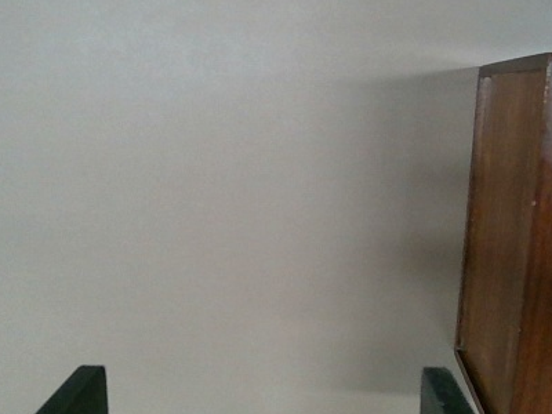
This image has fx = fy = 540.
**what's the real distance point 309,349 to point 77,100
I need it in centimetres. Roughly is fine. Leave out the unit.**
42

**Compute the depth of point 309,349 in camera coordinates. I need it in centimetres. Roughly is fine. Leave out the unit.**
68

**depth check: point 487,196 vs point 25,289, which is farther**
point 25,289

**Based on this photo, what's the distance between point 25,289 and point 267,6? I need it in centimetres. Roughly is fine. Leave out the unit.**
47

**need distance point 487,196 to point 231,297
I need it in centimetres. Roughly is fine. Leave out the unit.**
33

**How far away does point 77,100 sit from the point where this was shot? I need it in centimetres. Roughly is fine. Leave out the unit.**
65

